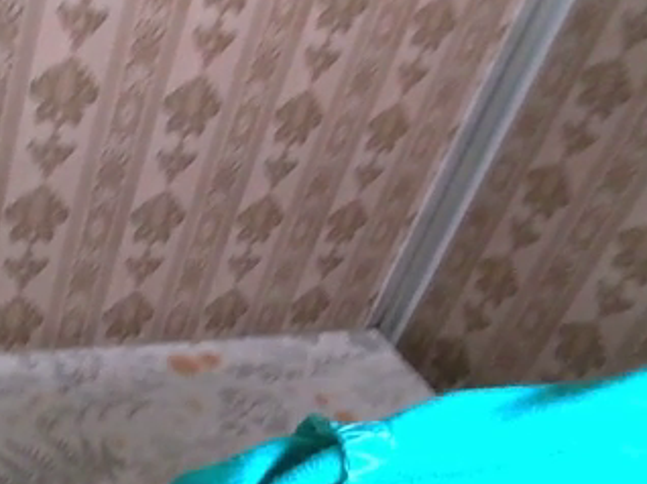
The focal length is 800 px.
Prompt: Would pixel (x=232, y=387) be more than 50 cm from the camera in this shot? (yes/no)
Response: yes

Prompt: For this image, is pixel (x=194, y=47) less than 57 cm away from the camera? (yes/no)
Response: no

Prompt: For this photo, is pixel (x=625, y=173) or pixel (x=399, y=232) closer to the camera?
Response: pixel (x=625, y=173)

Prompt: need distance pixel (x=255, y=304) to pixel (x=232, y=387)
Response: 14.9 cm

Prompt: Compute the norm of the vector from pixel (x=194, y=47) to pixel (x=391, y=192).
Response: 38.6 cm

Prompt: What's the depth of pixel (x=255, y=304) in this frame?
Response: 104.1 cm

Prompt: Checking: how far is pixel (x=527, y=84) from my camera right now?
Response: 104.2 cm

